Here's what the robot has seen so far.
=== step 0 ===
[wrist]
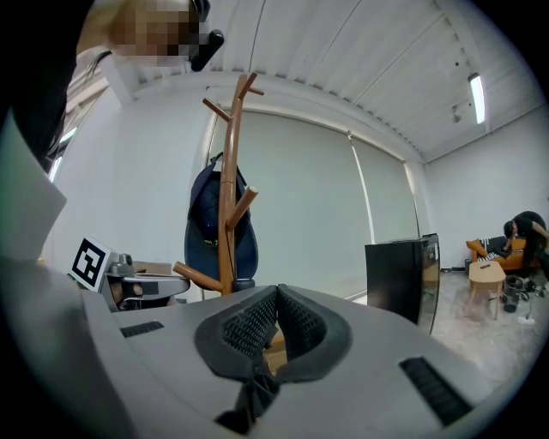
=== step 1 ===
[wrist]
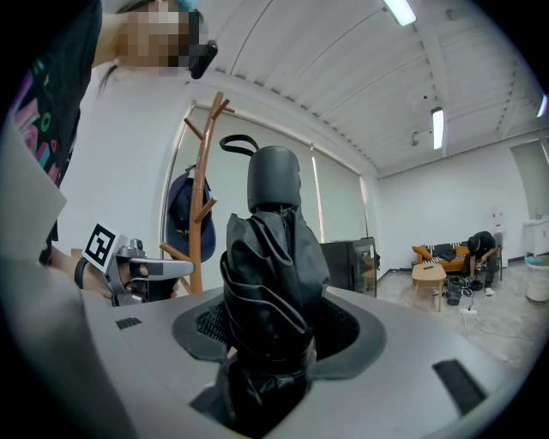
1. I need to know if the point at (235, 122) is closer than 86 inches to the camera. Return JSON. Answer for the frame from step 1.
{"result": true}
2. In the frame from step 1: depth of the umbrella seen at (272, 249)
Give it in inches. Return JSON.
{"result_in": 3.0}
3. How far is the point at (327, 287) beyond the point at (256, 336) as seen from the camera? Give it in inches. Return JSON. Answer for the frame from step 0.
{"result_in": 40.3}
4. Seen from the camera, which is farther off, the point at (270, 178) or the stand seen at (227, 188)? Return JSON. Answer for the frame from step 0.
{"result": "point at (270, 178)"}
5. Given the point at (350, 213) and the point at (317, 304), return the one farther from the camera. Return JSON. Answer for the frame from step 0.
{"result": "point at (350, 213)"}
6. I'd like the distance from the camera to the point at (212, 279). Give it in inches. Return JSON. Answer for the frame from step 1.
{"result_in": 37.8}
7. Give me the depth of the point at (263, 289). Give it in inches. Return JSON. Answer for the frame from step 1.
{"result_in": 2.9}
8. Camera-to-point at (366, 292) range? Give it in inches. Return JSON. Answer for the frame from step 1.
{"result_in": 30.7}
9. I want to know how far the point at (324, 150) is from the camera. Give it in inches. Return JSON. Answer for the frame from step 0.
{"result_in": 53.4}
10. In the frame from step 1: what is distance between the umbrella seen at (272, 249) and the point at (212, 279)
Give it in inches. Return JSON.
{"result_in": 44.9}
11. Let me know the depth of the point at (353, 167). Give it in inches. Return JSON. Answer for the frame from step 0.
{"result_in": 56.8}
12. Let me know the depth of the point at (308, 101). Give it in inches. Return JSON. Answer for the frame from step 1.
{"result_in": 55.5}
